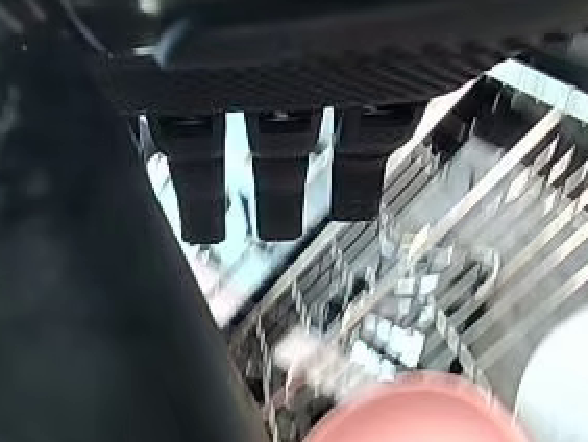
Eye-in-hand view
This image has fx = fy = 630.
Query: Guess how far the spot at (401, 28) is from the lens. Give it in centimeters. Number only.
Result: 5.9
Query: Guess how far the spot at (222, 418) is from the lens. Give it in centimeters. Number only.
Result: 6.4
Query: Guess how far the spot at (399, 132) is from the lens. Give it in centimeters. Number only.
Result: 11.9
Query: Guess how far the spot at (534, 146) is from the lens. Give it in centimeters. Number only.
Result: 47.3
